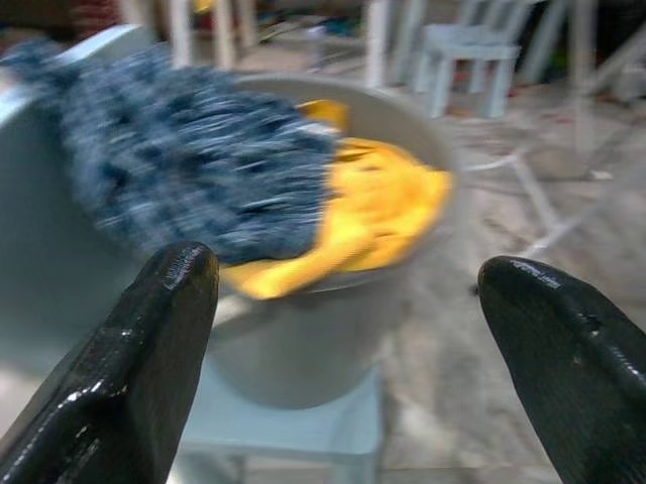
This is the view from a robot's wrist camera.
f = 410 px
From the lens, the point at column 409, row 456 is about 768 mm away.
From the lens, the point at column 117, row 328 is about 63 mm away.
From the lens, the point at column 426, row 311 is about 1000 mm away.
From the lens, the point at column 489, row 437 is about 795 mm away.
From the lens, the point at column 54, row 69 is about 294 mm away.
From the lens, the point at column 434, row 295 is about 1036 mm away.
